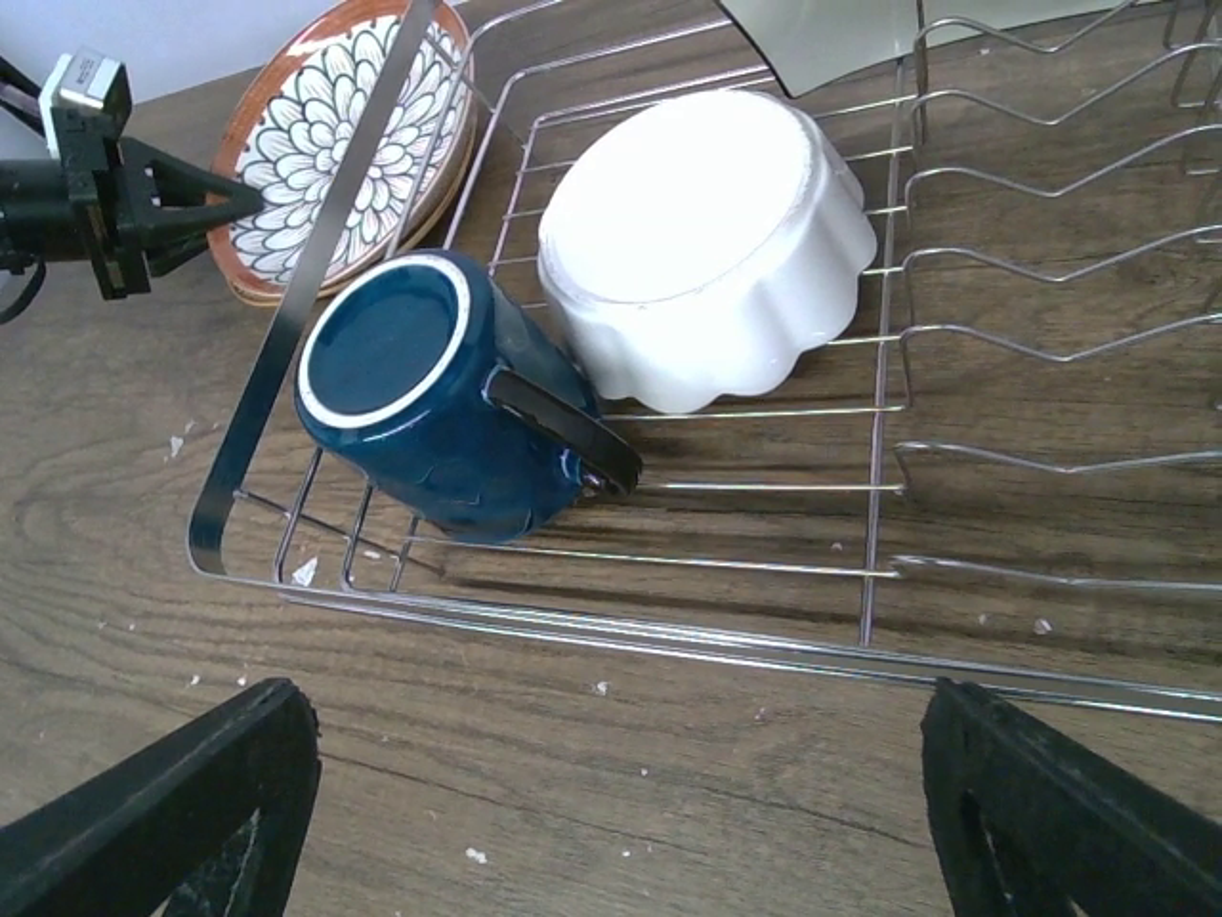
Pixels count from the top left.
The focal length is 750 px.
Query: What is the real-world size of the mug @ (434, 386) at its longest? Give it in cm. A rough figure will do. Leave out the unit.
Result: 11
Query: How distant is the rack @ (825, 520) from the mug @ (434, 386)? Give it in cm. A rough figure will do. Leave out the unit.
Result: 15
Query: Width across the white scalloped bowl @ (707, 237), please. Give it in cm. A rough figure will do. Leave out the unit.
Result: 12
